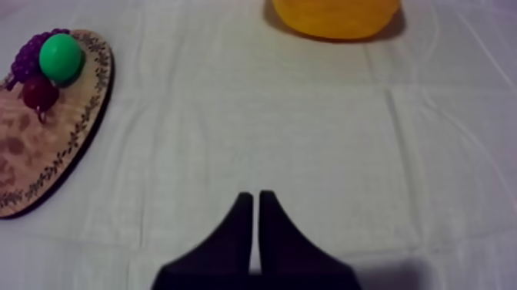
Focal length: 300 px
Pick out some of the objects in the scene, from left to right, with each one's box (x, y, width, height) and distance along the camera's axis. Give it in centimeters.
- brown patterned oval board: [0, 30, 114, 188], 28.7 cm
- purple toy grapes: [6, 29, 64, 62], 32.0 cm
- red toy cherry: [22, 75, 37, 48], 30.0 cm
- green plastic egg: [39, 34, 43, 49], 30.4 cm

